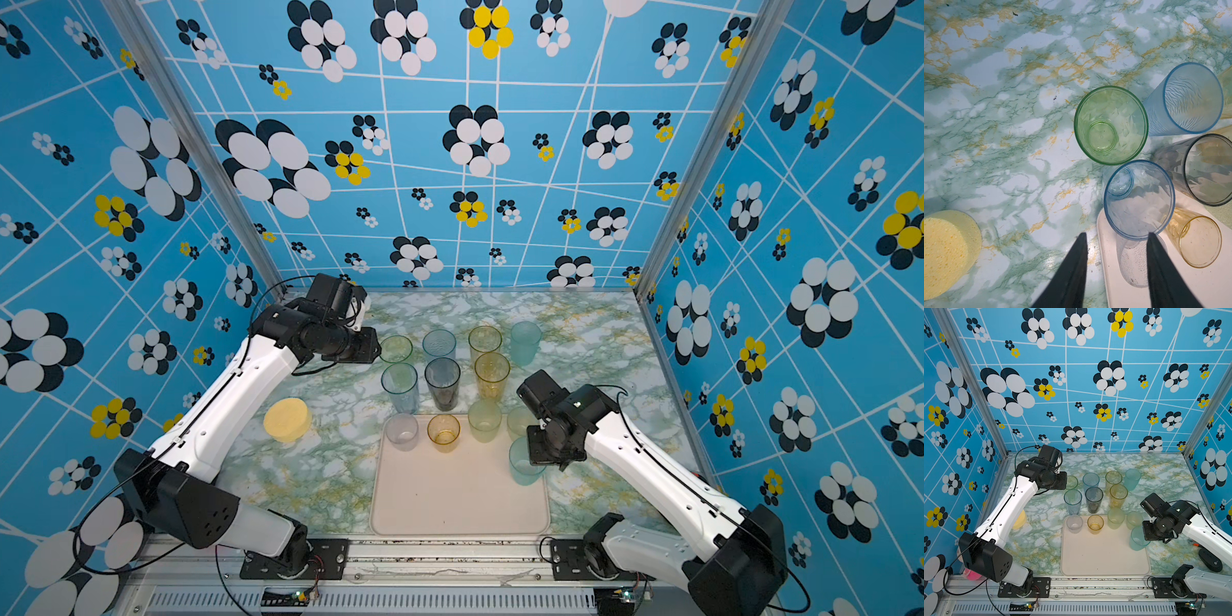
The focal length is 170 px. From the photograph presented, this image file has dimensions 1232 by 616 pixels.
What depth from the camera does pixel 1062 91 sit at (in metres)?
0.326

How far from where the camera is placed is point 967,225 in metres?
0.315

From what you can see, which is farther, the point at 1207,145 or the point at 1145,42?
the point at 1145,42

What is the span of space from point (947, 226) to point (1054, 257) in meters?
0.163

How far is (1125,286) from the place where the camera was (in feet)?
1.050

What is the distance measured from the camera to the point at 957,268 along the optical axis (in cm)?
29.8

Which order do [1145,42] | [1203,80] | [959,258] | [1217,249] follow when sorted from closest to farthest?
[1203,80]
[1217,249]
[959,258]
[1145,42]

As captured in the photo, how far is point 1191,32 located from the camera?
1.030 feet

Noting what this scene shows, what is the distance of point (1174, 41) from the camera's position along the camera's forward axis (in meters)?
0.316

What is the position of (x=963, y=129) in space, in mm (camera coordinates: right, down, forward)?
(-183, -40, 333)

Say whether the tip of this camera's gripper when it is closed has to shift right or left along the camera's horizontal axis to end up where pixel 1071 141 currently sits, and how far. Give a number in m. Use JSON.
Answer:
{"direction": "left", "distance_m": 0.028}

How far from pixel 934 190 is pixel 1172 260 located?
0.429m

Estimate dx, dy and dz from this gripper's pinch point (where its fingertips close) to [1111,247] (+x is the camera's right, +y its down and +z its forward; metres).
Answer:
(0.045, 0.114, 0.225)

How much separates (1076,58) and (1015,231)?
30.7 centimetres

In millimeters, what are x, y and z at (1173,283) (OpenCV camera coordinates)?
(35, 44, 59)

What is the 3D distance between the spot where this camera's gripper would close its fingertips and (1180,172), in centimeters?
13.9

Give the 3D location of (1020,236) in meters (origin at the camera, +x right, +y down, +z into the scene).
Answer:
(-0.092, 0.129, 0.330)

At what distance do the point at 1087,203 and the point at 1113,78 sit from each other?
227 millimetres

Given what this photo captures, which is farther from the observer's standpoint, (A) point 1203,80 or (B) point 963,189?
(B) point 963,189

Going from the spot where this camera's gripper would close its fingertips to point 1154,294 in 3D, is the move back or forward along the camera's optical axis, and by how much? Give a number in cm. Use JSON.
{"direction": "back", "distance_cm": 2.1}

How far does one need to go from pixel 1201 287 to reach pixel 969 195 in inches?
18.01

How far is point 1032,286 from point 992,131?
0.840 ft

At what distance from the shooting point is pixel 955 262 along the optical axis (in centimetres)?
29.8

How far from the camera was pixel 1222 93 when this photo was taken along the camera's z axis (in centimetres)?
17.7

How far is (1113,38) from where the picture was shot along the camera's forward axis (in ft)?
1.053

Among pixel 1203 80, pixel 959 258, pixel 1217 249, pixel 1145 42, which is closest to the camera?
pixel 1203 80

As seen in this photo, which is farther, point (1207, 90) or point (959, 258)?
point (959, 258)
